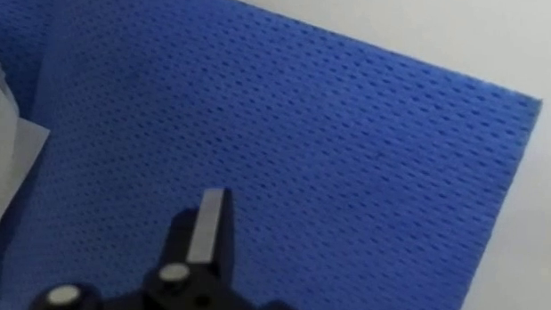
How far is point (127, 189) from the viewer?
232 millimetres

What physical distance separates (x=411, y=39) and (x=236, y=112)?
0.212 feet

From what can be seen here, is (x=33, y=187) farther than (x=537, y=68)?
Yes

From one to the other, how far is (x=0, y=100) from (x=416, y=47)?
6.53 inches

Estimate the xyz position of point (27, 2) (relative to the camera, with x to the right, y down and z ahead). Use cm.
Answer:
(-10.6, -6.6, 25.9)

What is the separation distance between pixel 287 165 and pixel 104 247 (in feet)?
0.286

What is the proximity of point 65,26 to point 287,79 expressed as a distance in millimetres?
105

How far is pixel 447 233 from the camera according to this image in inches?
6.86

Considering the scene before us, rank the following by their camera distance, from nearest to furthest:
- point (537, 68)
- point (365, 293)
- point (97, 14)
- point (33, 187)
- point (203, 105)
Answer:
1. point (537, 68)
2. point (365, 293)
3. point (203, 105)
4. point (97, 14)
5. point (33, 187)

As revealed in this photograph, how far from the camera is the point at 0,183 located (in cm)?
25.0

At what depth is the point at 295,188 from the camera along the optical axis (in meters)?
0.198

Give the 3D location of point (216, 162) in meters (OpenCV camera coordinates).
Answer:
(-0.020, 0.003, 0.213)

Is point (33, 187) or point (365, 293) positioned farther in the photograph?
point (33, 187)

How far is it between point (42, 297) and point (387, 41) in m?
0.120

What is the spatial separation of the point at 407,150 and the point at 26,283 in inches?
6.89

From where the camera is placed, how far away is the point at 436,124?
0.575ft

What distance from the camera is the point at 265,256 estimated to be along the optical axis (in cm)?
20.4

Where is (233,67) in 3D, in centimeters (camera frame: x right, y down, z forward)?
(-1.4, -3.0, 20.9)

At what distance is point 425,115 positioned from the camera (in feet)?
0.579

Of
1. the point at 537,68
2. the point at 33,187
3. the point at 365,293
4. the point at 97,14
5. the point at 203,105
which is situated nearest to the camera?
the point at 537,68

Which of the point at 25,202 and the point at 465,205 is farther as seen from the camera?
the point at 25,202

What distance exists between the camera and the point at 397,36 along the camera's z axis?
18.1 cm

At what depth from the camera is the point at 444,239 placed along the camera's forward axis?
175mm
